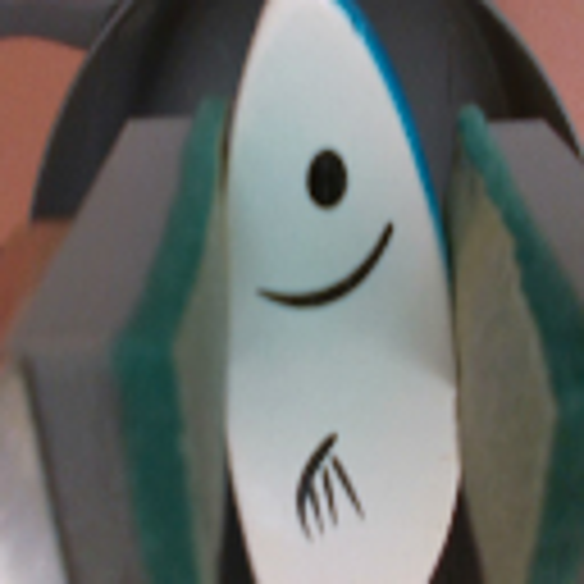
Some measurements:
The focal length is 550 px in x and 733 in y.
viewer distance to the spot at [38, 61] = 17 cm
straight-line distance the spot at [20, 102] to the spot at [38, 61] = 1 cm
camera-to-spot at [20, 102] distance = 18 cm
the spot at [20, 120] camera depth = 18 cm
